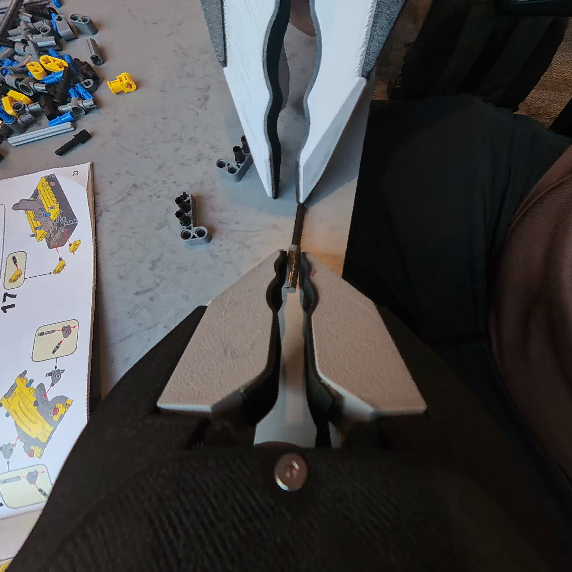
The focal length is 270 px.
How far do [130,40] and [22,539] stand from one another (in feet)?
0.957

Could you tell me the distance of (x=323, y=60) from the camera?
0.374 feet

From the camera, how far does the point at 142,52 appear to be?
0.194m

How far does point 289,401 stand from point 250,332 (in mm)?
70

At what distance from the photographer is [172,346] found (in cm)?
8.1

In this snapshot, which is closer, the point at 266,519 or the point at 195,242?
the point at 266,519

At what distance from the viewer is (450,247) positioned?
0.252 metres

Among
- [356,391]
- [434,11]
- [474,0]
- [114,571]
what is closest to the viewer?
[114,571]

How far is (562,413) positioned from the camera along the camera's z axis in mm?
178

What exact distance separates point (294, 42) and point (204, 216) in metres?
0.145

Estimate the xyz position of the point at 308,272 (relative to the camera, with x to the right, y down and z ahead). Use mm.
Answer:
(10, -5, 114)

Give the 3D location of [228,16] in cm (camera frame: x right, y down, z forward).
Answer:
(-2.5, -11.6, 11.6)

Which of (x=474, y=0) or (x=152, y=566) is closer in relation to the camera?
(x=152, y=566)

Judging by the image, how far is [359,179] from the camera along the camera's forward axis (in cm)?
27.1

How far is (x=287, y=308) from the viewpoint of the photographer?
0.488 ft

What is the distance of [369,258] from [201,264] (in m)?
0.185

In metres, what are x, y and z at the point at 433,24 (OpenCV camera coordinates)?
(0.327, -0.578, 0.584)

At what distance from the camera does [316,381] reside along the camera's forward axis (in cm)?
7.1

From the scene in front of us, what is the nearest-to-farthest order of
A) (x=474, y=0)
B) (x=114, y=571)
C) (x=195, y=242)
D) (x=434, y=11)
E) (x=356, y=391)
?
1. (x=114, y=571)
2. (x=356, y=391)
3. (x=195, y=242)
4. (x=474, y=0)
5. (x=434, y=11)

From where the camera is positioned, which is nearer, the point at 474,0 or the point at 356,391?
the point at 356,391

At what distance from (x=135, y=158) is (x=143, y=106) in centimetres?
4.0

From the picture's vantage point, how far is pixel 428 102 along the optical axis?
0.271 metres

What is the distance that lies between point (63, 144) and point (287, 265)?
0.168m
